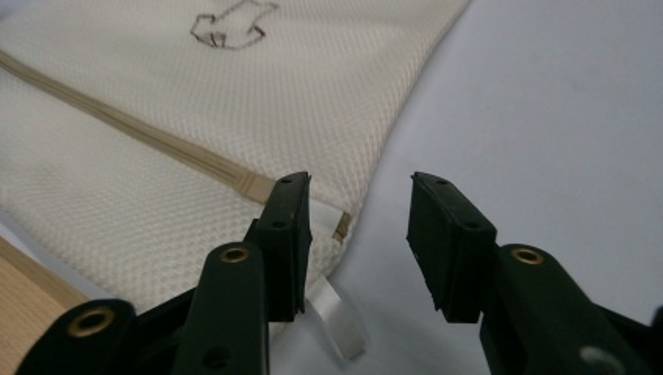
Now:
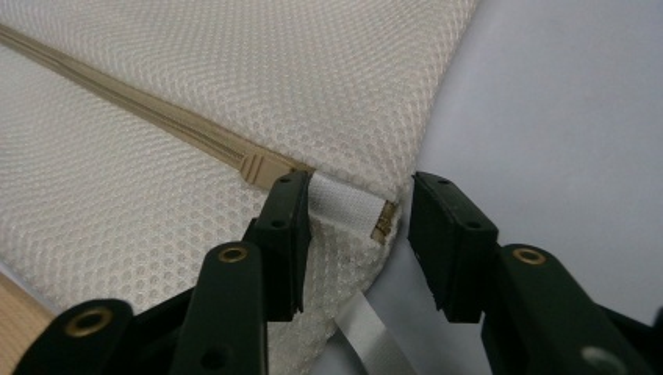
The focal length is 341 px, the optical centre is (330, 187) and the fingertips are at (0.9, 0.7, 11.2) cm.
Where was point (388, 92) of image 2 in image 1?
[348, 137]
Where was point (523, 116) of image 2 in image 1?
[451, 156]
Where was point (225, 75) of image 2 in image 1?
[229, 121]
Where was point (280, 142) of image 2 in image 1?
[268, 169]
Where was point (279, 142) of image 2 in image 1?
[267, 169]
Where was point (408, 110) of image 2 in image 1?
[362, 150]
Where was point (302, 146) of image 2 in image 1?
[283, 172]
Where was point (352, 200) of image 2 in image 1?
[318, 211]
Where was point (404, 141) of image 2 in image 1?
[358, 171]
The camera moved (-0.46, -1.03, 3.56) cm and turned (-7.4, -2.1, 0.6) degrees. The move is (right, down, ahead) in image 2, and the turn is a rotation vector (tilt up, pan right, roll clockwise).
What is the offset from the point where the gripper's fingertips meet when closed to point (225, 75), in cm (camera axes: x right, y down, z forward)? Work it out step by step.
Same point in image 1: (229, 121)
Lens distortion: small
Corrected for the turn = (229, 121) rotated by (7.4, 2.1, -0.6) degrees = (238, 76)
Shift in x = 238 - 225 = 13 px
Pixels from centre = 238 - 330 = -92 px
Depth = (focal length * move right - pixels from centre * move ahead) / shift = (341 * (-0.46) - (-92) * 3.56) / 13 = (-156.86 - (-327.52)) / 13 = 170.66 / 13 = 13.1 cm
Right of the camera = (x - centre x) * depth / focal length = (225 - 330) * 13.1 / 341 = -4.0 cm
Down from the camera = (y - centre y) * depth / focal length = (75 - 187) * 13.1 / 341 = -4.3 cm
Offset = (right, down, depth) - fingertips = (-4.0, -4.3, 13.1) - (0.9, 0.7, 11.2) = (-4.9, -5.0, 1.9) cm
Would closing now pinch that exact spot? no
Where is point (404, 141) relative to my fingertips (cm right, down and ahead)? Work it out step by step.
Same point in image 1: (358, 171)
Lens distortion: small
Corrected for the turn = (358, 171) rotated by (7.4, 2.1, -0.6) degrees = (371, 126)
Shift in x = 371 - 404 = -33 px
Pixels from centre = 371 - 330 = 41 px
Depth = (focal length * move right - pixels from centre * move ahead) / shift = (341 * (-0.46) - 41 * 3.56) / (-33) = (-156.86 - 145.96) / (-33) = -302.82 / (-33) = 9.2 cm
Right of the camera = (x - centre x) * depth / focal length = (404 - 330) * 9.2 / 341 = 2.0 cm
Down from the camera = (y - centre y) * depth / focal length = (141 - 187) * 9.2 / 341 = -1.2 cm
Offset = (right, down, depth) - fingertips = (2.0, -1.2, 9.2) - (0.9, 0.7, 11.2) = (1.1, -1.9, -2.0) cm
Would closing now pinch that exact spot? no
